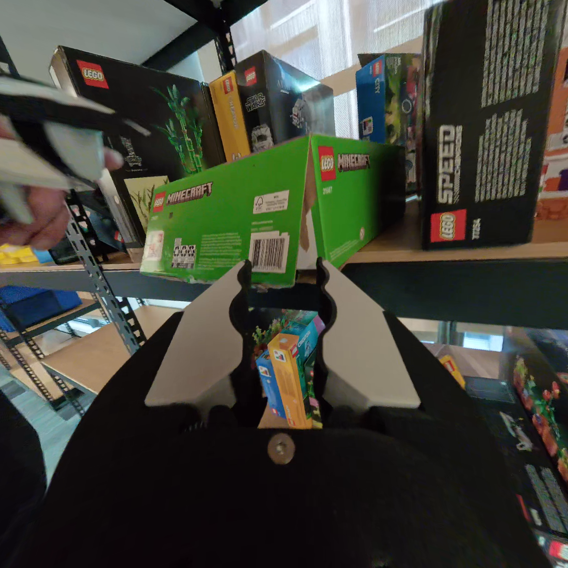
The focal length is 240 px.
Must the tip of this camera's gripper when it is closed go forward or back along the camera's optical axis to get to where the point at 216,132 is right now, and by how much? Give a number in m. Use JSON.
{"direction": "forward", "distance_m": 0.292}

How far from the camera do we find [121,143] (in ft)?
1.073

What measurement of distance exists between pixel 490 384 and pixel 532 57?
56.3 cm

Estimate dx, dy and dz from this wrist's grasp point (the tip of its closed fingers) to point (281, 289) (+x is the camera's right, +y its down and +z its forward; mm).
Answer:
(-3, 21, 108)

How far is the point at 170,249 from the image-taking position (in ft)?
0.705

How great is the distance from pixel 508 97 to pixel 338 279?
0.457ft

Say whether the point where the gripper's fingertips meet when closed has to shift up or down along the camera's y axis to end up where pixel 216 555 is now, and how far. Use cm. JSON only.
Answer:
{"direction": "down", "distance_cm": 5.7}

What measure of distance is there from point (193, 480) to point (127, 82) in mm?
461

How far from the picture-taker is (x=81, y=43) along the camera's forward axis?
71.9 cm

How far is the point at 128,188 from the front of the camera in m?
0.341

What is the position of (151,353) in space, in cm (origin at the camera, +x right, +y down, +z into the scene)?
(-4.1, 2.2, 7.4)

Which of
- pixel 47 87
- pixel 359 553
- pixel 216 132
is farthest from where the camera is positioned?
pixel 216 132

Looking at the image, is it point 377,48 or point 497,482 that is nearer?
point 497,482

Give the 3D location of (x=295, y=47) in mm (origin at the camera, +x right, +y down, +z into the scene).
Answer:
(34, -678, 683)

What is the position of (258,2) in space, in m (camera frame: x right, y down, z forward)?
(-0.070, -0.776, 0.657)

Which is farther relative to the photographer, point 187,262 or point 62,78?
point 62,78

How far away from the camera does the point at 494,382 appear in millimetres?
487

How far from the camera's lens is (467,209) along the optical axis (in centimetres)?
15.6

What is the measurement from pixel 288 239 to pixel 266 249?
17 mm

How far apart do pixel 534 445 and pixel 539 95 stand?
1.641 ft

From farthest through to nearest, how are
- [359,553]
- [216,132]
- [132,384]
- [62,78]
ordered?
[216,132], [62,78], [132,384], [359,553]

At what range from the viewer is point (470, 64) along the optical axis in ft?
0.431

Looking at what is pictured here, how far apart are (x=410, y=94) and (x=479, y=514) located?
648 mm

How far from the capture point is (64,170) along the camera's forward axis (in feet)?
0.654

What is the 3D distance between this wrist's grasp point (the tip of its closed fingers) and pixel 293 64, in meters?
0.840

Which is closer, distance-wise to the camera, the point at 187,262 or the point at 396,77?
the point at 187,262

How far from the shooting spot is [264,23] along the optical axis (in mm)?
688
